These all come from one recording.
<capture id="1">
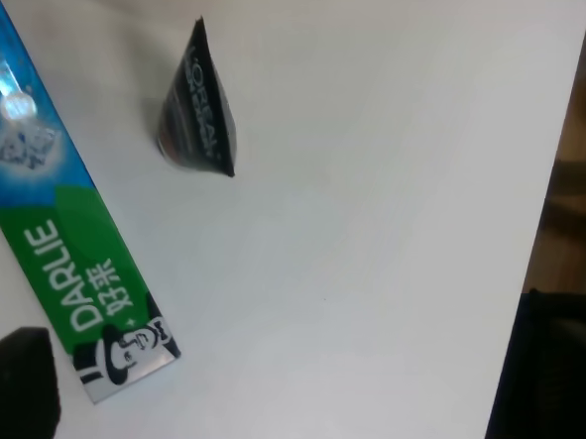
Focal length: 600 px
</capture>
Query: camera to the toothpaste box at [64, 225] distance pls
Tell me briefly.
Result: 343 mm.
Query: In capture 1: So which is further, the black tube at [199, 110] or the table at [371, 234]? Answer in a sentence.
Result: My answer is the table.
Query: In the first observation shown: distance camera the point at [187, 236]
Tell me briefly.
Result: About 402 mm.
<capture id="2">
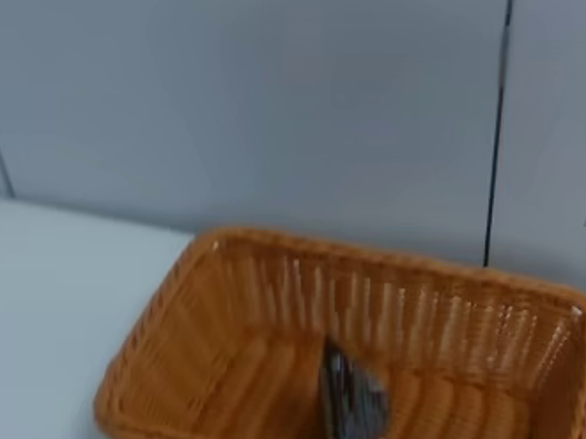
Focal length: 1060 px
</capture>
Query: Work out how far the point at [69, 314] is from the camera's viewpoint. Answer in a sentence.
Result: I'd estimate 823 mm.
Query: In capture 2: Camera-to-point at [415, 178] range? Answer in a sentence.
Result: It's 785 mm away.
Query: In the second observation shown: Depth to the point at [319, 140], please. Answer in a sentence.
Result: The camera is 791 mm from the point at [319, 140].
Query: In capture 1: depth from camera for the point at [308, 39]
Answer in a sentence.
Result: The point at [308, 39] sits about 430 mm away.
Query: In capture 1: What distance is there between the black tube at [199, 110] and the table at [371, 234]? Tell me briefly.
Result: Around 185 mm, point to point.
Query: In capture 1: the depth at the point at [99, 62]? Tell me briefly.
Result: Depth: 390 mm.
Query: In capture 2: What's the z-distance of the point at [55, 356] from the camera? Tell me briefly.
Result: Depth: 791 mm.
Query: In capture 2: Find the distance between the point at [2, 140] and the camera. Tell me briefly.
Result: Depth: 898 mm.
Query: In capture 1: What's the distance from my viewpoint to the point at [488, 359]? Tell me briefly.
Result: Looks like 460 mm.
